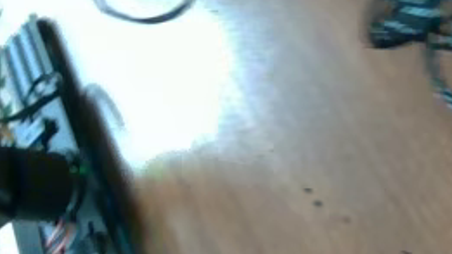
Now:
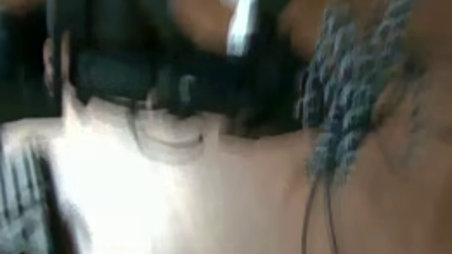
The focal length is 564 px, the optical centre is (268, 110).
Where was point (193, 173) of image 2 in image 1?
[228, 27]
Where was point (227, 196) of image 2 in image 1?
[275, 50]
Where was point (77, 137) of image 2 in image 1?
[85, 3]
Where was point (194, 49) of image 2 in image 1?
moved
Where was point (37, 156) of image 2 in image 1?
[45, 33]
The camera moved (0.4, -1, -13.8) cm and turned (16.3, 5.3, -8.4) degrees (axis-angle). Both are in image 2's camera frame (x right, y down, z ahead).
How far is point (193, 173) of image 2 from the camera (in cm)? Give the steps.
Match in image 1: (228, 27)
Lens distortion: small
Without the rotation = (228, 27) rotated by (-16.3, -5.3, 8.4) degrees = (176, 179)
Shift in x = 176 - 193 = -17 px
Pixels from centre = 176 - 268 = -92 px
Depth = (focal length × move right - pixels from centre × move ahead) / shift = (564 × 0.4 - (-92) × (-13.8)) / (-17) = (225.6 - 1269.6) / (-17) = -1044 / (-17) = 61.4 cm
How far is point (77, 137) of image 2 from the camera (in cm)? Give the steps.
Match in image 1: (85, 3)
Lens distortion: small
Without the rotation = (85, 3) rotated by (-16.3, -5.3, 8.4) degrees = (36, 134)
Shift in x = 36 - 77 = -41 px
Pixels from centre = 36 - 268 = -232 px
Depth = (focal length × move right - pixels from centre × move ahead) / shift = (564 × 0.4 - (-232) × (-13.8)) / (-41) = (225.6 - 3201.6) / (-41) = -2976 / (-41) = 72.6 cm
